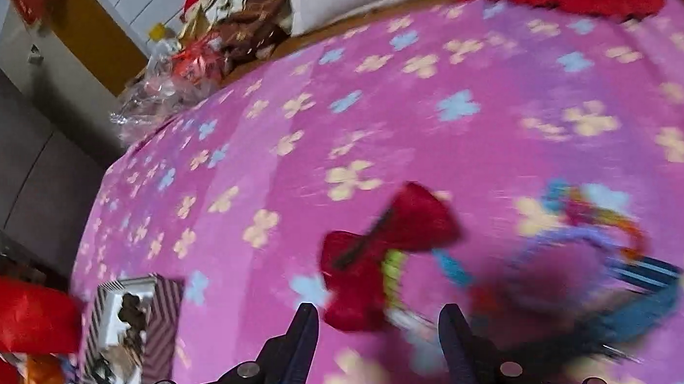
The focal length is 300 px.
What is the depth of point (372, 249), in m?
0.19
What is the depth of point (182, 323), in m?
0.26
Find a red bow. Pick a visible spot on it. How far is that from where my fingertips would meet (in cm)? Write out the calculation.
Where the fingertips would meet: pixel (375, 318), depth ≈ 12.9 cm
Red bow: pixel (418, 222), depth ≈ 17.5 cm
Forward = object depth - fingertip depth = 17.5 - 12.9 = 4.6 cm
Right of the fingertips ≈ 2.5 cm
Down from the fingertips ≈ -4.4 cm
Total distance = √(forward² + right² + down²) = √(4.6² + 2.5² + (-4.4)²) = 6.8 cm
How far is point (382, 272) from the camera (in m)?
0.19
